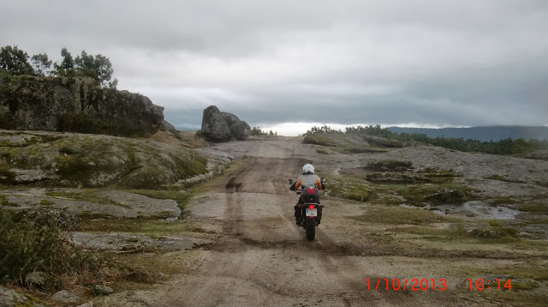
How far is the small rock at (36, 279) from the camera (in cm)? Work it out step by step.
Edges: (24, 279), (46, 279)
Real span ≈ 37.7 cm
Apparent span = 46 − 24 = 22 px
Focal length ≈ 380 px
Depth = focal length × real span / apparent span = 380 × 37.7 / 22 = 651.2 cm
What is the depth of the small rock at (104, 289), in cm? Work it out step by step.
Edges: (94, 288), (113, 291)
Real span ≈ 37.1 cm
Apparent span = √((113 − 94)² + (291 − 288)²) = 19 px
Depth = focal length × real span / apparent span = 380 × 37.1 / 19 = 742.0 cm
